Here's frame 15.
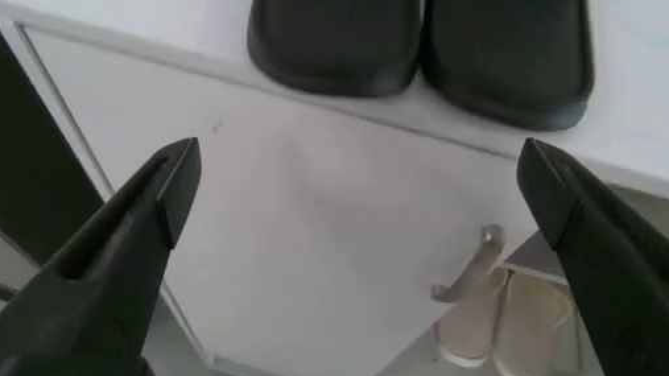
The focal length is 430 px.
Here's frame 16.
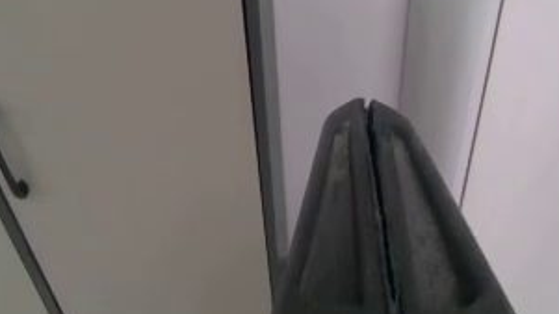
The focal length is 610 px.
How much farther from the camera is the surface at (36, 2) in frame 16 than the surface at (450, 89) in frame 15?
19.9 centimetres
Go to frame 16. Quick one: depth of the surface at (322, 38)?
72.4 centimetres
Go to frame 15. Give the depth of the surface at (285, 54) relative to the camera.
20.3 centimetres
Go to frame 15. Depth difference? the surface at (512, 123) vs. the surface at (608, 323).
11.7 centimetres
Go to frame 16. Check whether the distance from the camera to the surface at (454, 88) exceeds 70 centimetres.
no
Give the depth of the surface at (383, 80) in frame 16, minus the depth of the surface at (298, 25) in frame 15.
55.6 centimetres
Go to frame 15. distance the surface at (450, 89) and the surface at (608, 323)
14.1 centimetres
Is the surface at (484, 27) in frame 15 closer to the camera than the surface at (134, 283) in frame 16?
yes
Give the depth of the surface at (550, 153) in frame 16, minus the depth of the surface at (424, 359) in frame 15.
-20.8 centimetres
